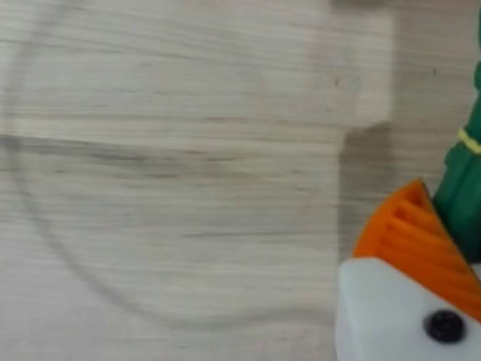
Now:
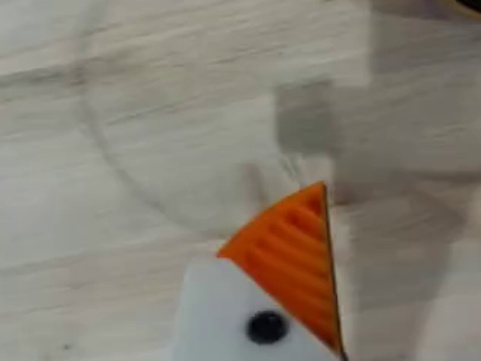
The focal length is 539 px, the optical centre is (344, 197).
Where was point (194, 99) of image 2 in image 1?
[304, 235]
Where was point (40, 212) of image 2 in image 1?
[56, 317]
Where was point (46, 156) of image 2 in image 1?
[88, 252]
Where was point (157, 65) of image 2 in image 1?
[272, 183]
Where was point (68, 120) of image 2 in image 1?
[133, 217]
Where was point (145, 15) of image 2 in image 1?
[278, 119]
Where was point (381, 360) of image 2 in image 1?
out of view
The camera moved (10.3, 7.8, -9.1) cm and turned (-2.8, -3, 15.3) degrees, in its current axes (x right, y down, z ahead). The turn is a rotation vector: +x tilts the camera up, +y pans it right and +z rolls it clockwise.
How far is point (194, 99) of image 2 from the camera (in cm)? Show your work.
Match in image 1: (304, 235)
Lens distortion: small
Without the rotation = (304, 235) rotated by (2.8, 3, -15.3) degrees = (340, 214)
Disparity in x = 340 − 194 = 146 px
Pixels from centre = 340 − 344 = -4 px
Depth = (focal length × move right − pixels from centre × move ahead) ÷ disparity = (539 × 10.3 − (-4) × (-9.1)) ÷ 146 = (5551.7 − 36.4) ÷ 146 = 5515.3 ÷ 146 = 37.8 cm
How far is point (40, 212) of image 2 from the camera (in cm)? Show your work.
Match in image 1: (56, 317)
Lens distortion: small
Without the rotation = (56, 317) rotated by (2.8, 3, -15.3) degrees = (131, 353)
Disparity in y = 353 − 212 = 141 px
Pixels from centre = 353 − 197 = 156 px
Depth = (focal length × move down − pixels from centre × move ahead) ÷ disparity = (539 × 7.8 − 156 × (-9.1)) ÷ 141 = (4204.2 − (-1419.6)) ÷ 141 = 5623.8 ÷ 141 = 39.9 cm
